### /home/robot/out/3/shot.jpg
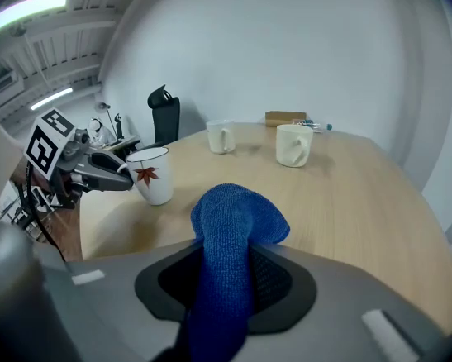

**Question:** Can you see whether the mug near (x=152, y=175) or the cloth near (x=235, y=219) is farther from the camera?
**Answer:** mug

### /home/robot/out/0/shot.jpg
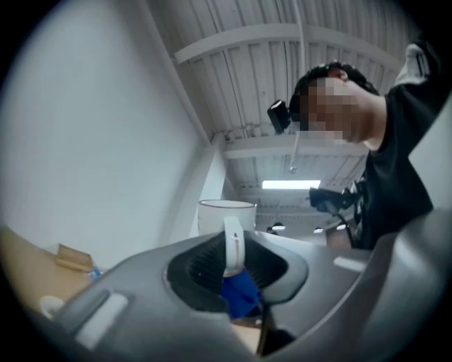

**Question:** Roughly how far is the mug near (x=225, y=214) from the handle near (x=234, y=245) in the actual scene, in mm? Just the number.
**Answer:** 29

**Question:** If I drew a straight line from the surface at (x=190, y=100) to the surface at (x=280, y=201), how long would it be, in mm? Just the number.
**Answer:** 3822

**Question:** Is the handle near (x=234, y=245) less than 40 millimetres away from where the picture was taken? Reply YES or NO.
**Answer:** NO.

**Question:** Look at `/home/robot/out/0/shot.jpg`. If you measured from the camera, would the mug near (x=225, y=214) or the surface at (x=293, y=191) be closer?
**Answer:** mug near (x=225, y=214)

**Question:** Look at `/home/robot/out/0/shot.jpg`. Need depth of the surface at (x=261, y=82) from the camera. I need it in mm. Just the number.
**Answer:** 1125

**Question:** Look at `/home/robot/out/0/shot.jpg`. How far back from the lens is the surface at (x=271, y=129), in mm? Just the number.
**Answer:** 1728

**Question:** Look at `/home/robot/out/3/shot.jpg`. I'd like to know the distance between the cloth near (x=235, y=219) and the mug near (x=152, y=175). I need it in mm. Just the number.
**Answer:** 168

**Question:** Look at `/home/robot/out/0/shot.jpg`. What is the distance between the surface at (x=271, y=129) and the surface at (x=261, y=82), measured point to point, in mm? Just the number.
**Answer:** 816

